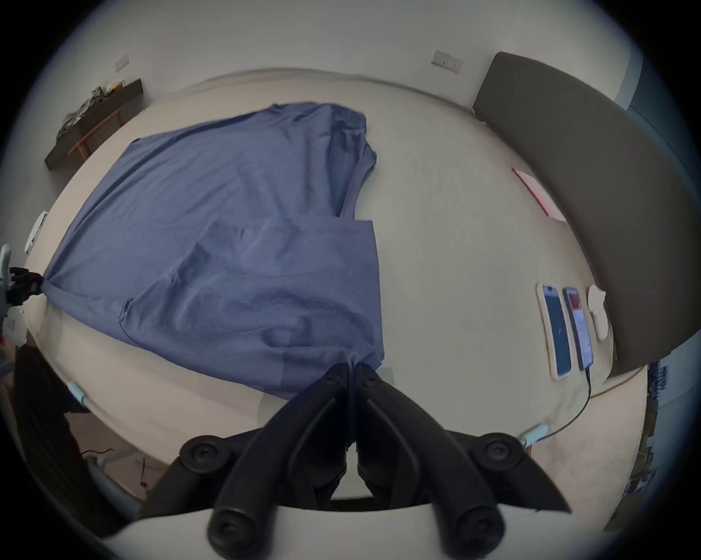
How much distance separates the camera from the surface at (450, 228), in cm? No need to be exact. Looks like 27 cm.
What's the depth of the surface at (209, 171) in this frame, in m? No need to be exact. Estimated at 0.24 m.
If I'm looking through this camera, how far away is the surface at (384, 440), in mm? 62 mm, roughly.
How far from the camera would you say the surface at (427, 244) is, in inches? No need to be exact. The camera is 10 in from the surface at (427, 244).
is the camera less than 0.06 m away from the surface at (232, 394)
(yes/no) no
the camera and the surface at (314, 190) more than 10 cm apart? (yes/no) yes
